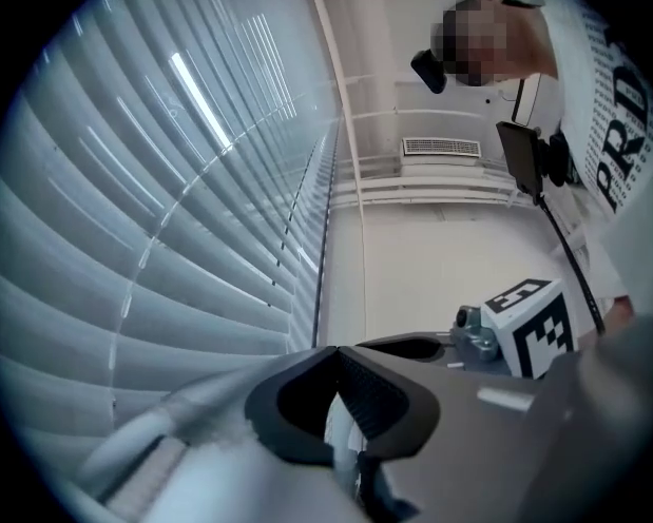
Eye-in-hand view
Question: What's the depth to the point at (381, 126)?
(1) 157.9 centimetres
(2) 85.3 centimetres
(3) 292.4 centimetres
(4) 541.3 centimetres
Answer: (1)

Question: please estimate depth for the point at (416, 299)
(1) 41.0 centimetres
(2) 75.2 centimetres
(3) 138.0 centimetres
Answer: (3)

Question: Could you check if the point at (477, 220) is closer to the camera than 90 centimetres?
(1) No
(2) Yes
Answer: (1)

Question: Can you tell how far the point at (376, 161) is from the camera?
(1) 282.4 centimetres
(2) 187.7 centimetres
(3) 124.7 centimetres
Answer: (2)

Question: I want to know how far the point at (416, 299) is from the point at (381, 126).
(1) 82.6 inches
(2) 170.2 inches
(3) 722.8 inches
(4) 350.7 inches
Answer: (1)

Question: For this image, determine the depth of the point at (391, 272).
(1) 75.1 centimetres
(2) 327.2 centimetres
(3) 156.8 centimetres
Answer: (3)

